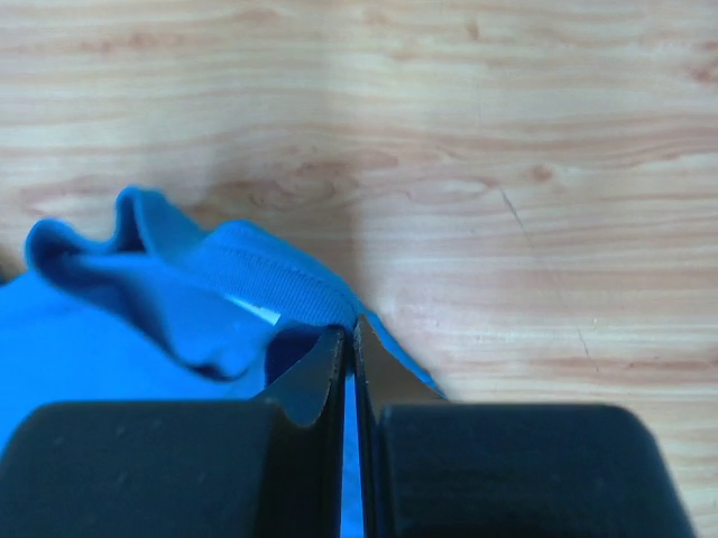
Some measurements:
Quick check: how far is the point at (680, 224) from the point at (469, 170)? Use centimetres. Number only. 12.4
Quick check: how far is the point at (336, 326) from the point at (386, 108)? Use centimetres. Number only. 14.5
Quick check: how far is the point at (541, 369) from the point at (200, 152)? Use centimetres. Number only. 23.1
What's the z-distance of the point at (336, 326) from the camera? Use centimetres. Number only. 13.1
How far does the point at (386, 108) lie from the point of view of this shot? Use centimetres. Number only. 23.1
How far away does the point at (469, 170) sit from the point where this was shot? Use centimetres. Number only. 23.6
